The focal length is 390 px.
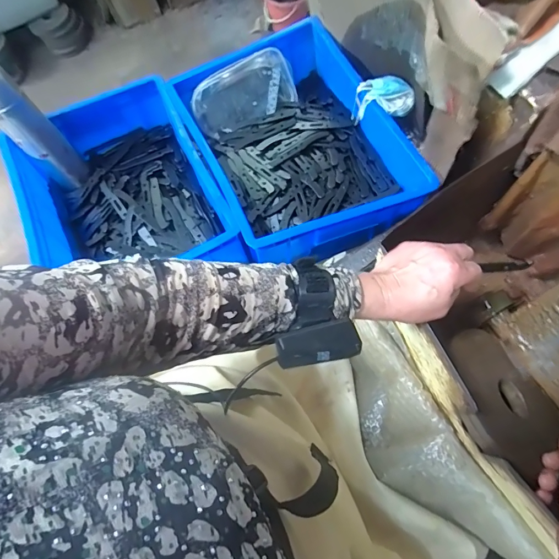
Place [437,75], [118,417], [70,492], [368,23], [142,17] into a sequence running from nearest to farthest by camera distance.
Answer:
[70,492] < [118,417] < [437,75] < [368,23] < [142,17]

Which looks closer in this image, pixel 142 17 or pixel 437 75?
pixel 437 75

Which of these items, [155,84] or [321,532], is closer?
[321,532]

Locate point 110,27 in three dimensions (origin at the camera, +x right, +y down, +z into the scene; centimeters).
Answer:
(-81.8, -121.9, 197.2)

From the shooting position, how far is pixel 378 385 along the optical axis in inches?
22.09

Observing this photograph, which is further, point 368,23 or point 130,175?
point 130,175

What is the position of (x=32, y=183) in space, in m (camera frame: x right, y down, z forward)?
(-0.456, -0.177, 0.743)

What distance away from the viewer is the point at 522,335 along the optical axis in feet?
1.688

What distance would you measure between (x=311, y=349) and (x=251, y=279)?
78 mm

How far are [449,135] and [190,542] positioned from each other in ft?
1.820

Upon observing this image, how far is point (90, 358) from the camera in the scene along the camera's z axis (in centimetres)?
24.0

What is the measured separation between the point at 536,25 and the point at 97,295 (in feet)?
1.919

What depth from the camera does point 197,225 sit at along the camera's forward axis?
2.380 feet

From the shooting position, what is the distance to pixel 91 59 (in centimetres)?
198.8

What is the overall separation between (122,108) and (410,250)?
2.094 feet

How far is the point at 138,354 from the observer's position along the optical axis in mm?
276

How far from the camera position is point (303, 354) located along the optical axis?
0.328 meters

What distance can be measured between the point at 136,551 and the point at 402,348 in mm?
416

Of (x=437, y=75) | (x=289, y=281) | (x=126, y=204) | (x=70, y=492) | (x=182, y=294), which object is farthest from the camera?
(x=126, y=204)

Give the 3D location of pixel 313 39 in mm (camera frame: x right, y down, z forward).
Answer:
(66, -452, 749)

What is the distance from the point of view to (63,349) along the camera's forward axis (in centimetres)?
22.2

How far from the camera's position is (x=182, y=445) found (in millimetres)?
199

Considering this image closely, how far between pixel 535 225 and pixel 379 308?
0.994ft
